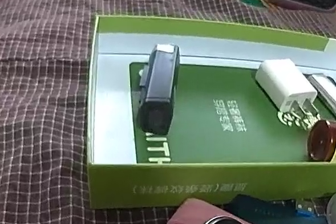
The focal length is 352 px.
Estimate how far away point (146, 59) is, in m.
0.264
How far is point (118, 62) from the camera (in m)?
0.254
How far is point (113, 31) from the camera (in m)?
0.246
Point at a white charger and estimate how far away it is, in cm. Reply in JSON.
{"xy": [285, 86], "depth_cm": 25.0}
